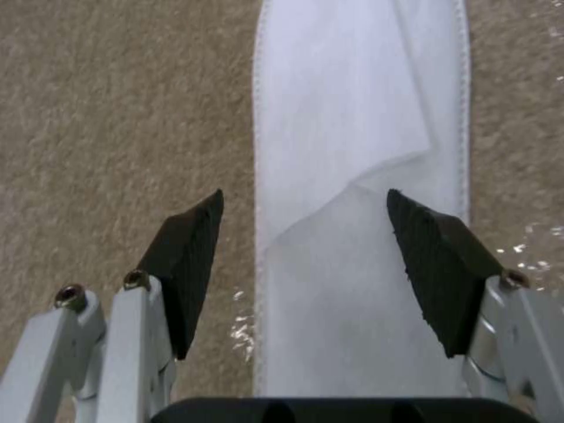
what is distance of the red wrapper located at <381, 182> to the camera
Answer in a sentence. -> No red wrapper in view, so I can't say.
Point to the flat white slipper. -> <358, 147>
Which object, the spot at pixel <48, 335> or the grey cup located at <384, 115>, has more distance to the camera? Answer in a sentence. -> I can't find the grey cup in this picture.
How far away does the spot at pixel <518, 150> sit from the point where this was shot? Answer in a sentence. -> The depth is 13.8 centimetres.
